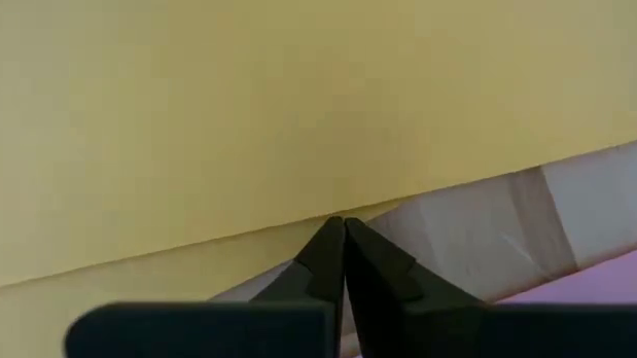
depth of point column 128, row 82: 11.8 cm
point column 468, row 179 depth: 11.0 cm
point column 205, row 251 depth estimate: 11.0 cm
